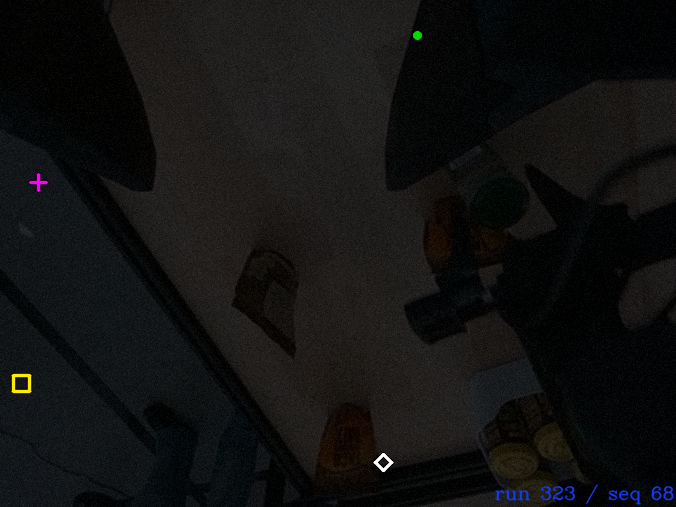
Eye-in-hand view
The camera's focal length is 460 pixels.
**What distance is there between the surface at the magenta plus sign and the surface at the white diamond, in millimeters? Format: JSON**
{"value_mm": 1307}

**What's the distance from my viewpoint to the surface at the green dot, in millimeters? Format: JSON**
{"value_mm": 85}

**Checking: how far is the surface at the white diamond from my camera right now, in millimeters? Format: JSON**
{"value_mm": 682}

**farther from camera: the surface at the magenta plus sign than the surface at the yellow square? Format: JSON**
{"value": false}

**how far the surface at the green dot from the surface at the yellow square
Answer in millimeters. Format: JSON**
{"value_mm": 2263}

